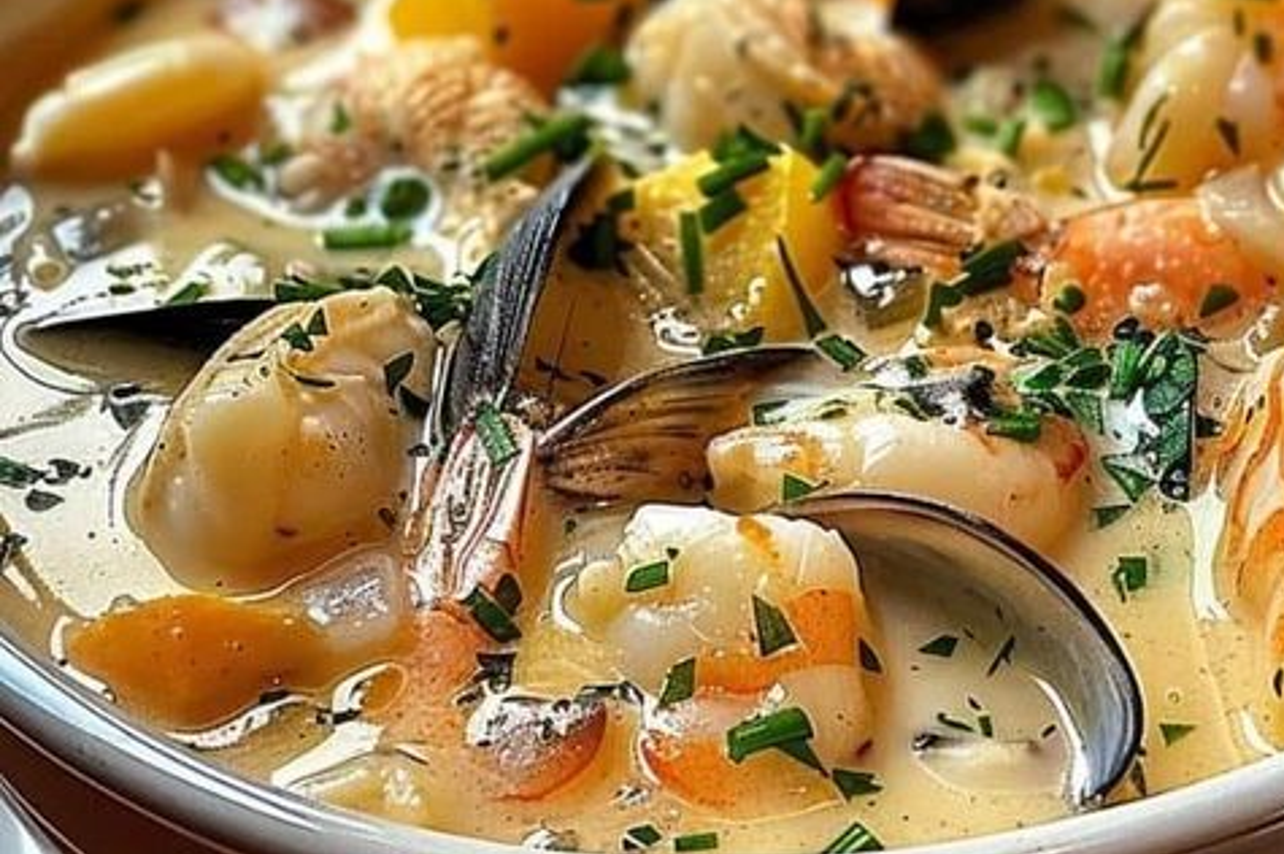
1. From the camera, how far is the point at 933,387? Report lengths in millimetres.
430 mm
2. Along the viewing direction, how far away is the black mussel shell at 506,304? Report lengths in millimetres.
444 mm
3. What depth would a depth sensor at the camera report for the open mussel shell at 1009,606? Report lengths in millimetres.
405 mm
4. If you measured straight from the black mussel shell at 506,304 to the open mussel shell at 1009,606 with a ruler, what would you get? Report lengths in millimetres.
74 mm
